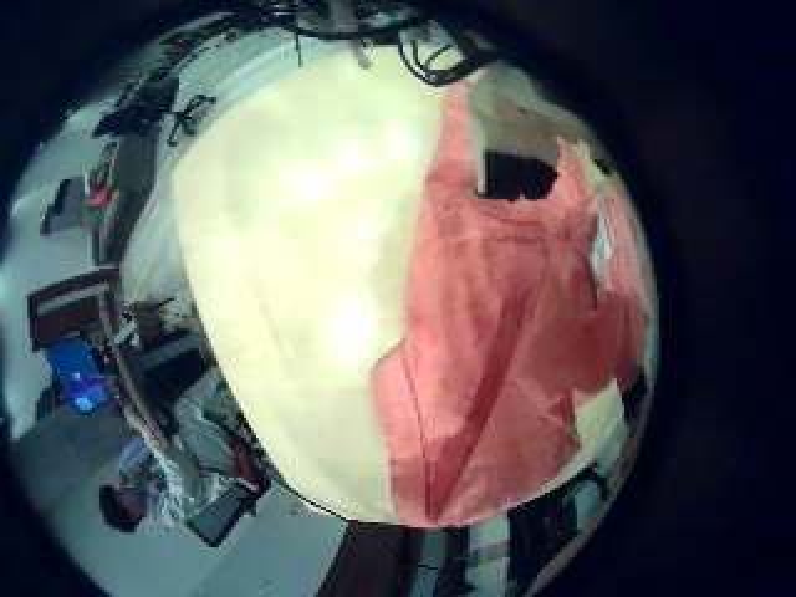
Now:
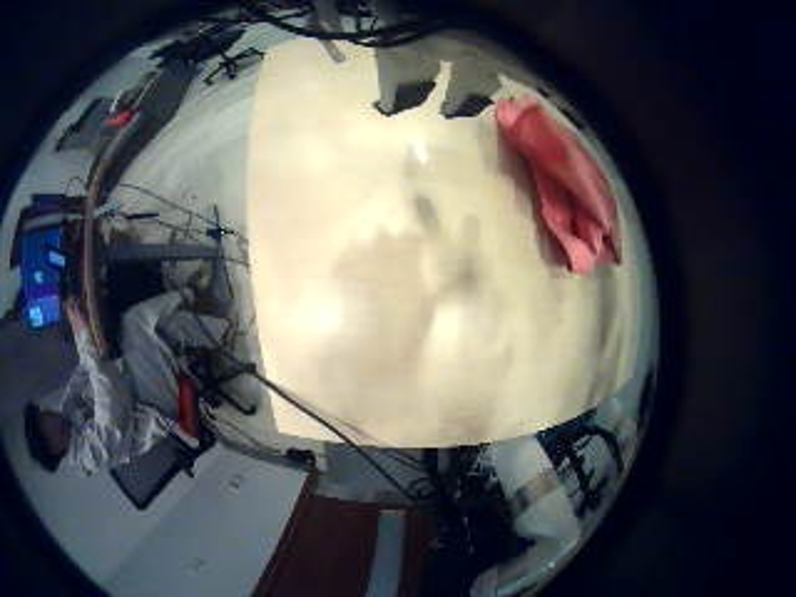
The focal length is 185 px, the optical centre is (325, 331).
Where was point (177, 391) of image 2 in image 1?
[232, 454]
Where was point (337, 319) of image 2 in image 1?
[322, 478]
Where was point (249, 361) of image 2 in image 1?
hidden
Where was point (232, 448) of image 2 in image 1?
hidden
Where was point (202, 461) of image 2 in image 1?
[262, 501]
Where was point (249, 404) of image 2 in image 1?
hidden
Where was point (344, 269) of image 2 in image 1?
[317, 461]
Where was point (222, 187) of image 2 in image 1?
hidden
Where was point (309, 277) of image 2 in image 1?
[299, 460]
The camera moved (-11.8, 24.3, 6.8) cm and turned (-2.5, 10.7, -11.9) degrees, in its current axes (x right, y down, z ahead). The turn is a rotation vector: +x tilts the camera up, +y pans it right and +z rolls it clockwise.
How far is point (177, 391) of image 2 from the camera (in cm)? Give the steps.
Match in image 1: (232, 454)
Lens distortion: too large to triangulate
Estimated depth ≈ 68.9 cm
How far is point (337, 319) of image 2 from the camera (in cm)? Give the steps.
Match in image 1: (322, 478)
Lens distortion: too large to triangulate
Estimated depth ≈ 20.0 cm
